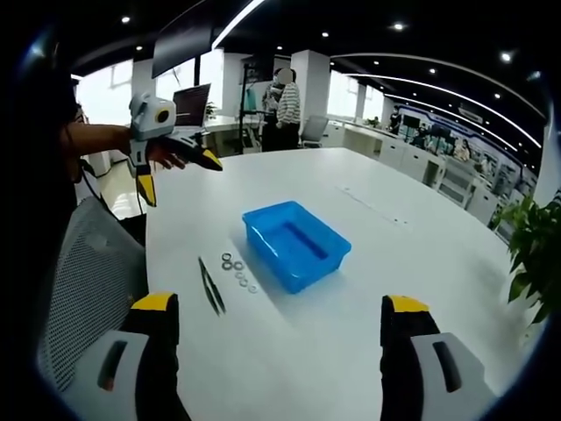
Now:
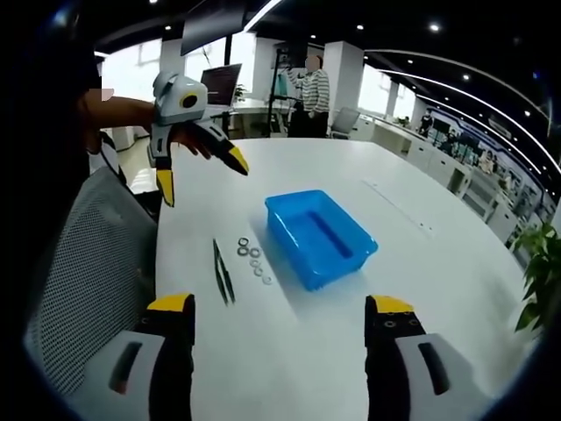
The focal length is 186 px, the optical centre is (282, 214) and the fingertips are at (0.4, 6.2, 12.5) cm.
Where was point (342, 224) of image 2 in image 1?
[316, 230]
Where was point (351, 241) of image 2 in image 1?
[326, 245]
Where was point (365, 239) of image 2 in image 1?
[339, 241]
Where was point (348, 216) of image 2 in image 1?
[321, 222]
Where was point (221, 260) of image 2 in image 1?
[208, 276]
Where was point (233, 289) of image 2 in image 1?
[222, 301]
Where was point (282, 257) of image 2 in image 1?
[264, 266]
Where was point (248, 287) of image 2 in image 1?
[236, 297]
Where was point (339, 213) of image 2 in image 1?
[313, 221]
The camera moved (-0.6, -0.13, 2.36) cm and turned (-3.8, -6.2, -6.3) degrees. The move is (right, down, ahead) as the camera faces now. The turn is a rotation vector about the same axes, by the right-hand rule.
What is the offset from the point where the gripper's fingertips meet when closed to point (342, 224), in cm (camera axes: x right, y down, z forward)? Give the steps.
Match in image 1: (316, 230)
Lens distortion: small
Corrected for the turn = (316, 230) rotated by (3.8, 6.2, 6.3) degrees = (336, 223)
Shift in x = 336 - 342 = -6 px, too small to triangulate
Depth by eye: about 31.4 cm
Right of the camera: about 10.6 cm
Down from the camera: about 1.7 cm
Offset = (right, down, depth) - fingertips = (10.6, 1.7, 31.4) - (0.4, 6.2, 12.5) = (10.2, -4.5, 18.9) cm
If I closed now, would that point be between the fingertips? no
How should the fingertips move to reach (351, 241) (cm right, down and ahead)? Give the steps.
Match in image 1: (326, 245)
Lens distortion: small
Corrected for the turn = (326, 245) rotated by (3.8, 6.2, 6.3) degrees = (344, 239)
Shift in x = 344 - 351 = -7 px, too small to triangulate
Depth by eye: about 29.8 cm
Right of the camera: about 11.7 cm
Down from the camera: about 4.7 cm
Offset = (right, down, depth) - fingertips = (11.7, 4.7, 29.8) - (0.4, 6.2, 12.5) = (11.3, -1.5, 17.3) cm
If I closed now, would that point be between the fingertips? no
